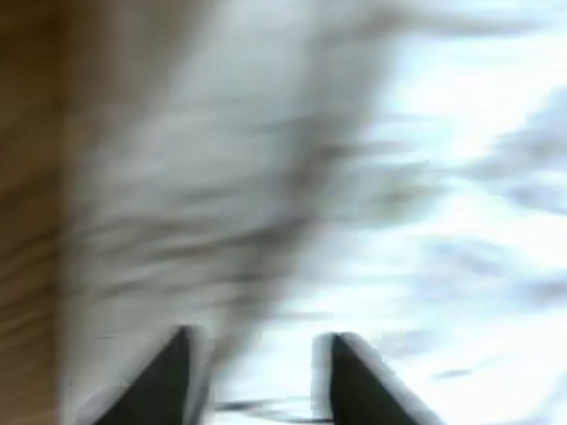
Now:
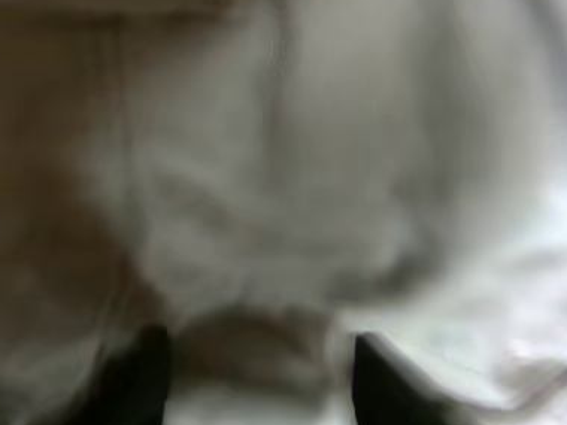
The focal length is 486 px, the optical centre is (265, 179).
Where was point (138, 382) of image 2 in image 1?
on the gripper
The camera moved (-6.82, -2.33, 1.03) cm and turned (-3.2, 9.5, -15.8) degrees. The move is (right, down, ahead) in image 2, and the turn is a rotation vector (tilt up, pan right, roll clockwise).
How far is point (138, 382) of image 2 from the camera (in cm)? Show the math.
In image 1: it moves with the camera, so can't triangulate
Depth by eye: about 8.4 cm
